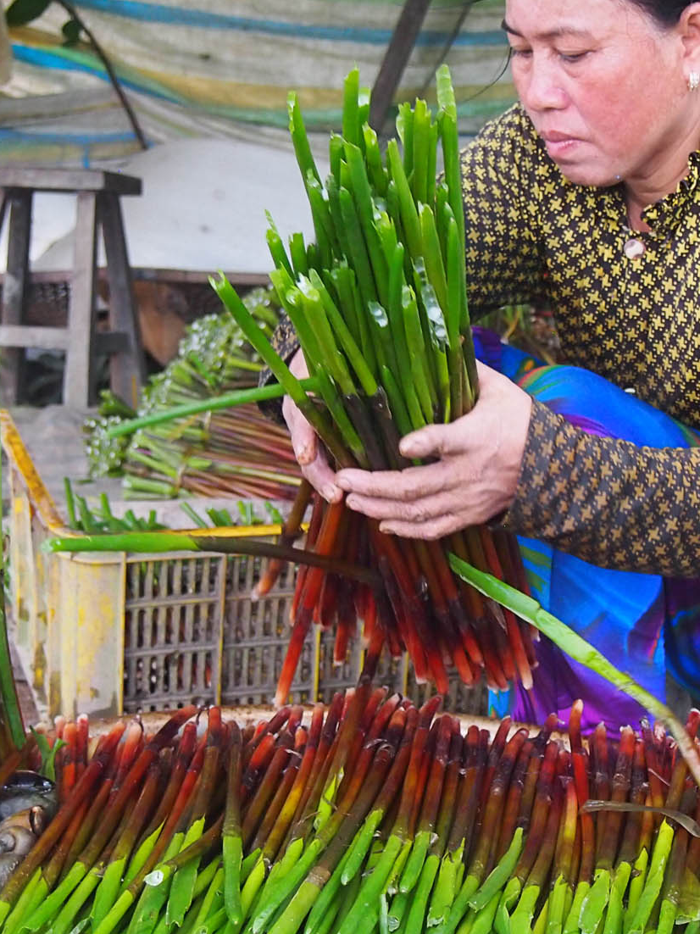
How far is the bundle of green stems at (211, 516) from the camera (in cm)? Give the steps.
Opposite edges: (65, 496), (281, 524)
True size: about 37.6 cm
Size in the image = sqrt((281 - 65)^2 + (524 - 496)^2) = 218 px
Focal length: about 1310 px
Depth = focal length * true size / size in the image = 1310 * 37.6 / 218 = 225.9 cm
